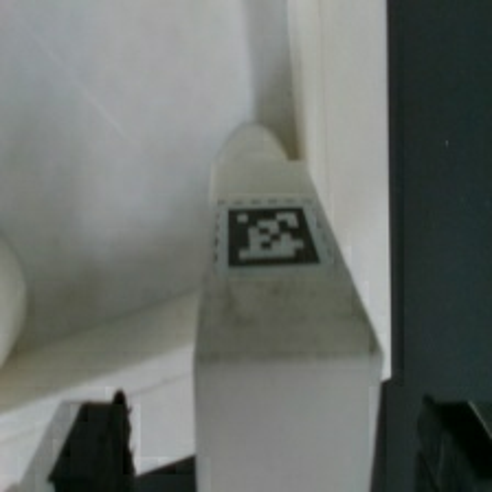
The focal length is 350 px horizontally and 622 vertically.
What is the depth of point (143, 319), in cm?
14.7
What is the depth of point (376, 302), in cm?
13.2
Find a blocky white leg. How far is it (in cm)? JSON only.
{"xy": [282, 330], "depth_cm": 6.2}
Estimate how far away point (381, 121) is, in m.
0.118
